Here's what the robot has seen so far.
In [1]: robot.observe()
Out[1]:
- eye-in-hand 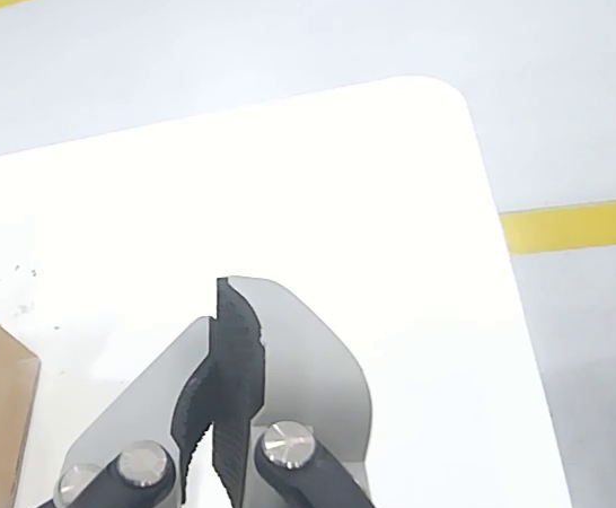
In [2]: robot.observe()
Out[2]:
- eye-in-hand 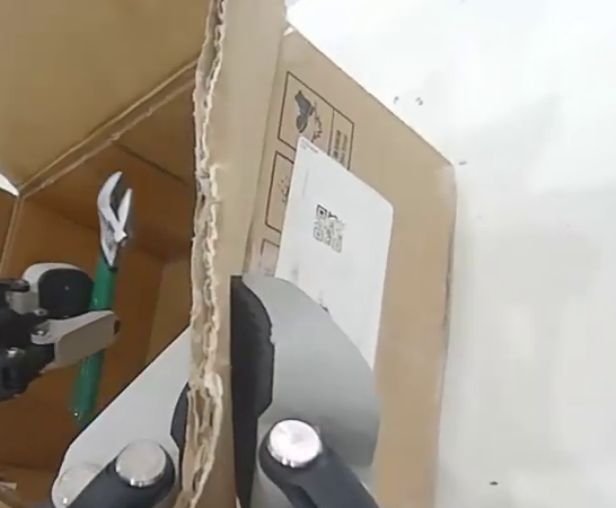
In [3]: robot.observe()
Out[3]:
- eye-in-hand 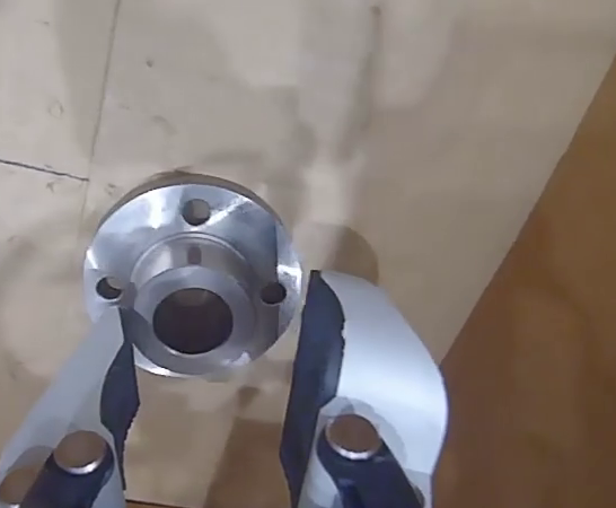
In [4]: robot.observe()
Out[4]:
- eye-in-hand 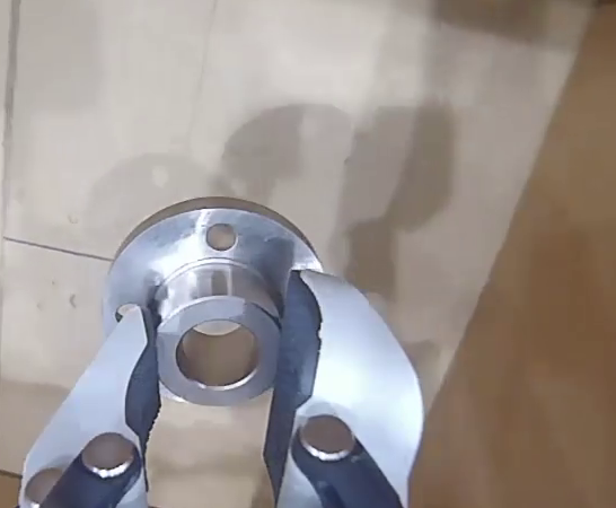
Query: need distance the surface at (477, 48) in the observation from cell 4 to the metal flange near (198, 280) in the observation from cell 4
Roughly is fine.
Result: 12 cm
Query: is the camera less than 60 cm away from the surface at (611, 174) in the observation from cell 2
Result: yes
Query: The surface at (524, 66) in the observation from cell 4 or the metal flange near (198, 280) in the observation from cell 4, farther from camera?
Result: the surface at (524, 66) in the observation from cell 4
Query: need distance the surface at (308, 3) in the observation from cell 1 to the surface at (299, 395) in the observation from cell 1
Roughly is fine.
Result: 177 cm
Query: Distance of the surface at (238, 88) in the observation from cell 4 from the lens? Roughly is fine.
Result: 18 cm
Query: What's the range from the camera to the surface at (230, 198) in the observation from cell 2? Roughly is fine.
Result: 12 cm
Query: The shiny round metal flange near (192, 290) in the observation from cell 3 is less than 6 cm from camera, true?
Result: no
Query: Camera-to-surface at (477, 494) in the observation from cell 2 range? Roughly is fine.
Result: 28 cm
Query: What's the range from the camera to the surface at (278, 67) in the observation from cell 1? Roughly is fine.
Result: 154 cm
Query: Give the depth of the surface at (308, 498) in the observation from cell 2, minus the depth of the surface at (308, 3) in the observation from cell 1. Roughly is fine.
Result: -162 cm
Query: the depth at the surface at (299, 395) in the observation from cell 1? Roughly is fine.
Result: 10 cm
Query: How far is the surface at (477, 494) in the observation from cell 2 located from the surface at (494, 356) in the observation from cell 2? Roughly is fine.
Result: 7 cm
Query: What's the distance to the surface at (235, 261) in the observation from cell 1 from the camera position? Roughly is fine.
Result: 40 cm
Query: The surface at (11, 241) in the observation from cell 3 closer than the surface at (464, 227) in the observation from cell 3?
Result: yes
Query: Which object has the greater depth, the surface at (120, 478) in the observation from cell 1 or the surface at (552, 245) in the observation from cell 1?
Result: the surface at (552, 245) in the observation from cell 1
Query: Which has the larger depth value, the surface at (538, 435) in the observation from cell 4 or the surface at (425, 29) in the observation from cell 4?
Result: the surface at (425, 29) in the observation from cell 4
